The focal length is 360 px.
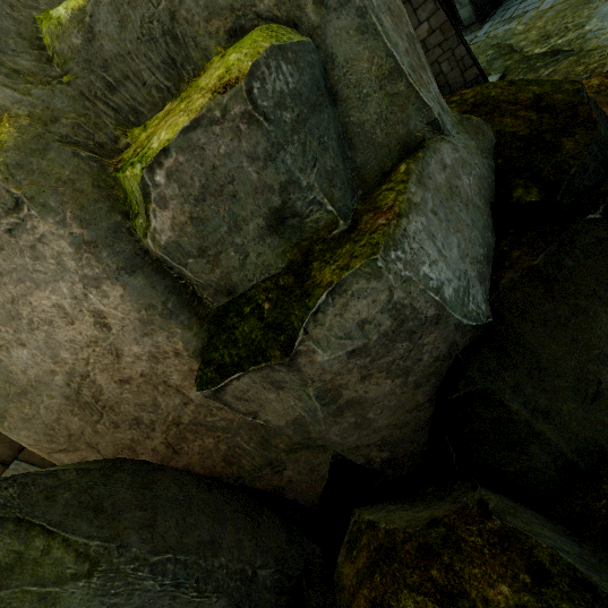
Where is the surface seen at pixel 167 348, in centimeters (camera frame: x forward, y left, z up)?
(323, 121, -38)

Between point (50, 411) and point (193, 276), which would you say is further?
point (50, 411)

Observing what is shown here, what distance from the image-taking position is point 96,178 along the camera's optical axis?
2.87 metres

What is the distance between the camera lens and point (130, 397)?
346 centimetres

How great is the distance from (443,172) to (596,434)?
2.59 meters

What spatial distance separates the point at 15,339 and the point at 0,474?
4448 millimetres

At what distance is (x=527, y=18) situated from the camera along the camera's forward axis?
1263 cm

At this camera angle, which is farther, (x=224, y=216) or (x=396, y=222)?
(x=224, y=216)

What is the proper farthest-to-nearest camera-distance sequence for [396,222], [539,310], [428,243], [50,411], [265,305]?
[50,411] > [539,310] > [265,305] > [428,243] > [396,222]

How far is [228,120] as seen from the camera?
239 cm

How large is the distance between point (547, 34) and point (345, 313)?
1445 cm

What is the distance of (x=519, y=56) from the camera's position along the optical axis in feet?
37.1

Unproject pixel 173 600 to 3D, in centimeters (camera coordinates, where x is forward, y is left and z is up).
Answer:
(267, 92, -209)

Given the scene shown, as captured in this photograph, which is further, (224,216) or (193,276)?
(193,276)

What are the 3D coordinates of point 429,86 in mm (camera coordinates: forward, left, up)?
(3361, -1199, 2082)

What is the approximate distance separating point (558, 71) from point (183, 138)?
11557 millimetres

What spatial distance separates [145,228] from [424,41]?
10.6 m

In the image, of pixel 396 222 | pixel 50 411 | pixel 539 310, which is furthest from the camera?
pixel 50 411

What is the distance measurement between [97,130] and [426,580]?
4239 mm

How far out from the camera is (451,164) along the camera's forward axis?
3.26 metres

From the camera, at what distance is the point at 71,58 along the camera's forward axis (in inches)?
113

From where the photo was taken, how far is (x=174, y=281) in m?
3.15

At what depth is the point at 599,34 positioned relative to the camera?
958 centimetres
